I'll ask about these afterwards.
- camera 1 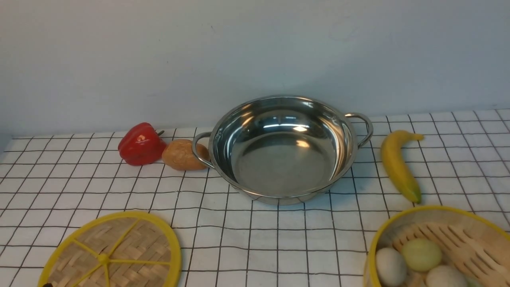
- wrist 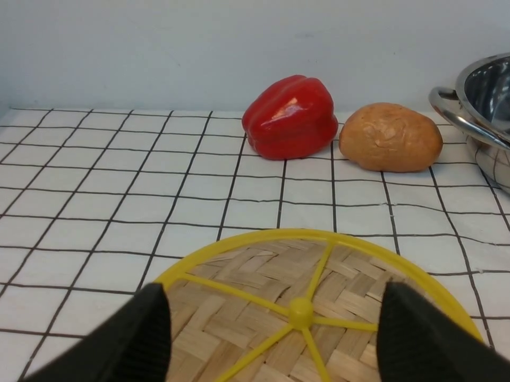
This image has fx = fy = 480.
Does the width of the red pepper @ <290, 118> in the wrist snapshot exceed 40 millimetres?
Yes.
